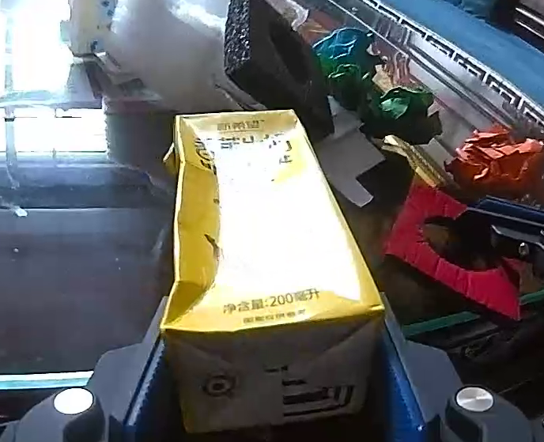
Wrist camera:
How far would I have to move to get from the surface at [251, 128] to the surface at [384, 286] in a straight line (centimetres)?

Taking depth into account, the surface at [251, 128] and the surface at [384, 286] are 9.5 centimetres apart.

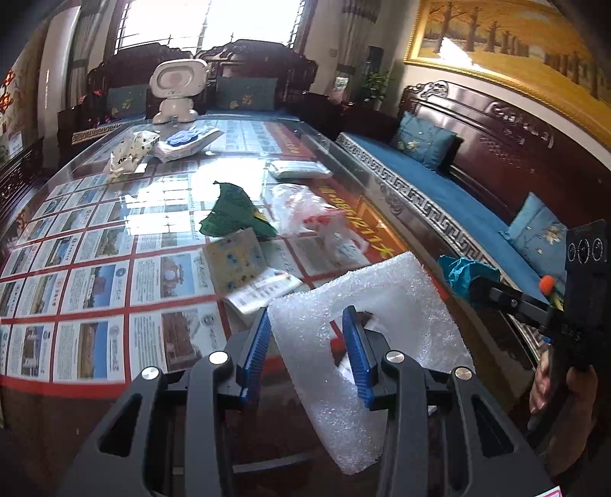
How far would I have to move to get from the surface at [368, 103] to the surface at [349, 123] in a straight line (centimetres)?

Taking depth into account, the surface at [368, 103] and the surface at [349, 123] are 57.0 centimetres apart.

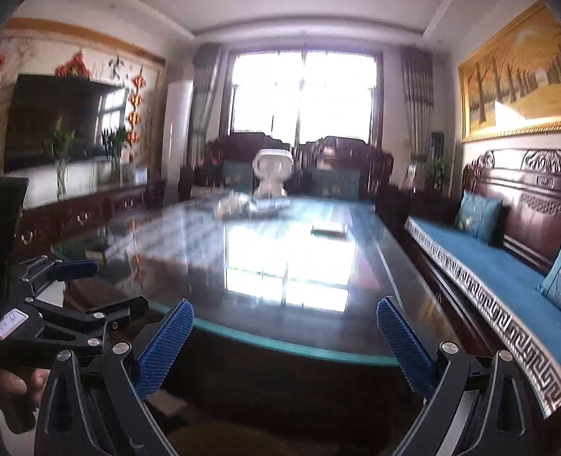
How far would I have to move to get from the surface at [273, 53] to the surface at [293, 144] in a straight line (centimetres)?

Taking depth into account, the surface at [273, 53] and the surface at [293, 144] are 132.1 centimetres apart.

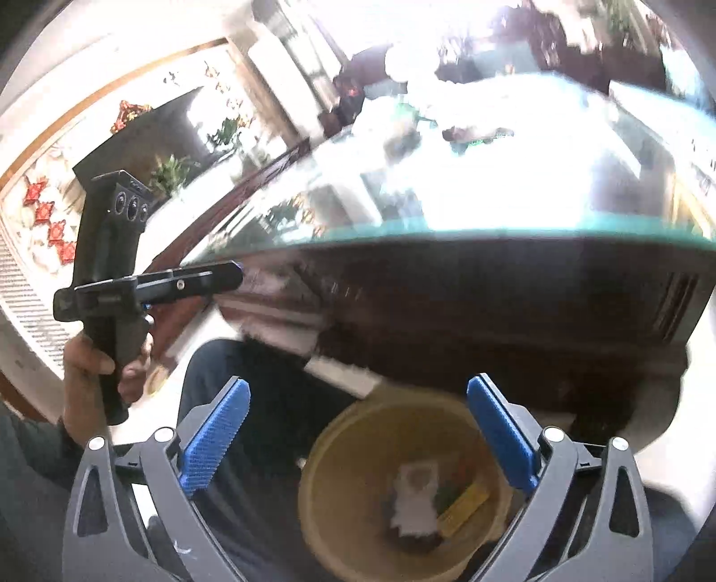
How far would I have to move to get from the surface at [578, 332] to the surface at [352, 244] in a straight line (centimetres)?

Taking depth into account, the surface at [578, 332] and the surface at [352, 244] are 21.9 centimetres apart.

